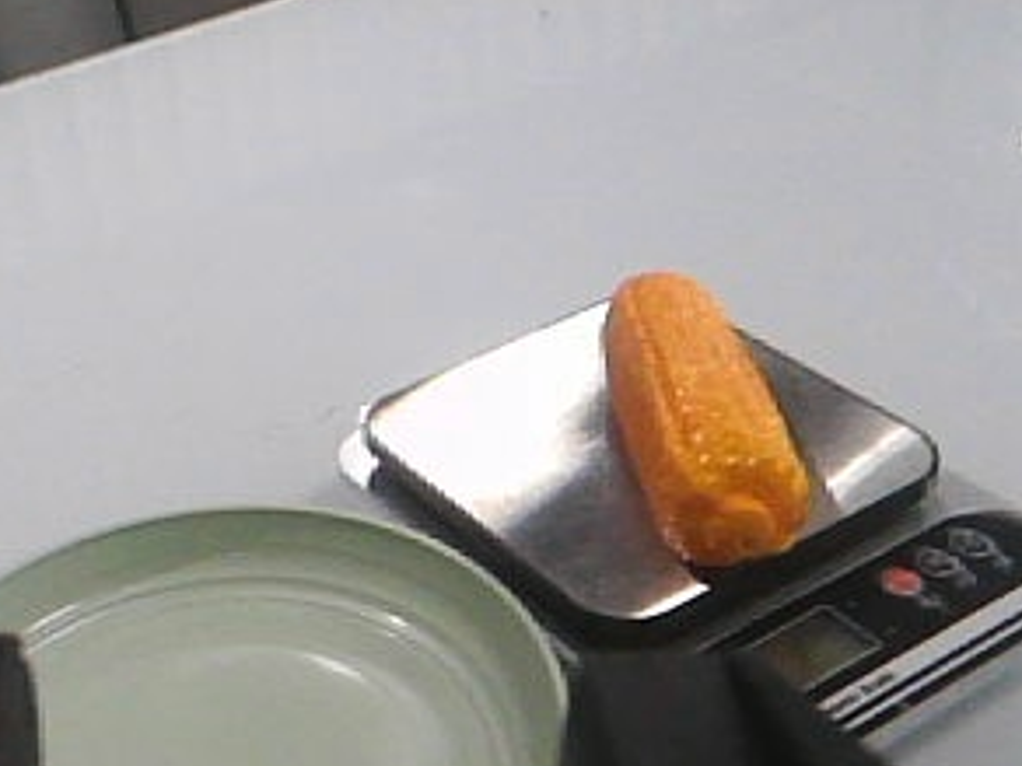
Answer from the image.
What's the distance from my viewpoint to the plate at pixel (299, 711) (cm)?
49.8 centimeters.
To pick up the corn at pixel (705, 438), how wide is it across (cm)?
4.6 centimeters.
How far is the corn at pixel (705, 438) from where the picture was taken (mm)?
479 millimeters.
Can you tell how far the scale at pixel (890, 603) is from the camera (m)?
0.490 meters.
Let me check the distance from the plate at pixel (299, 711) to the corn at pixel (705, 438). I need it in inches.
5.5 inches.
